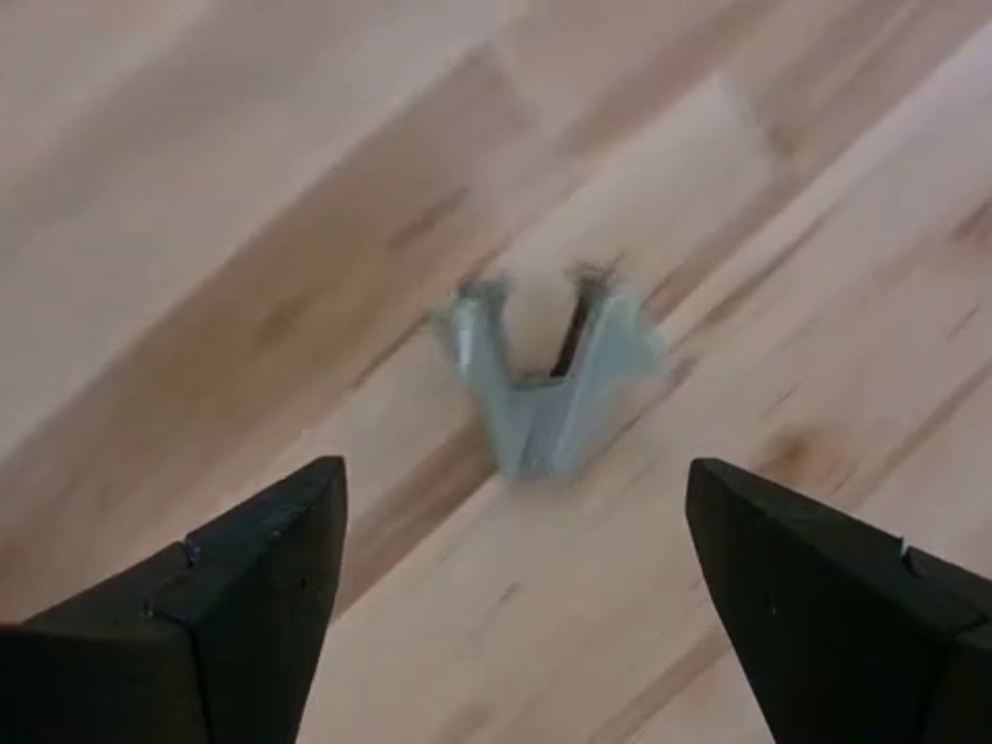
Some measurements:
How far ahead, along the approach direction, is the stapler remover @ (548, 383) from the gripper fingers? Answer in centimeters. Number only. 6.5
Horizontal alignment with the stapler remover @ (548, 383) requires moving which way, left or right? right
